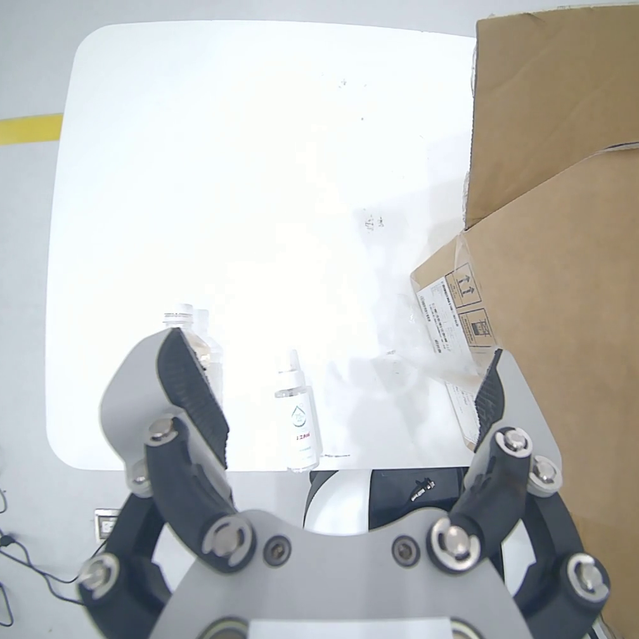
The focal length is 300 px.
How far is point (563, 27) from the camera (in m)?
0.156
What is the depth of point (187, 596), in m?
0.053
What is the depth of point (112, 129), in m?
0.369
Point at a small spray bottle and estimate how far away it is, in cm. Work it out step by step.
Pixel: (296, 412)
Edges: (284, 354), (304, 471)
Size in pixels = √((304 − 284)² + (471 − 354)²) = 119 px
Actual size ≈ 13.3 cm
Depth = focal length × actual size / size in pixels = 300 × 13.3 / 119 = 33.5 cm
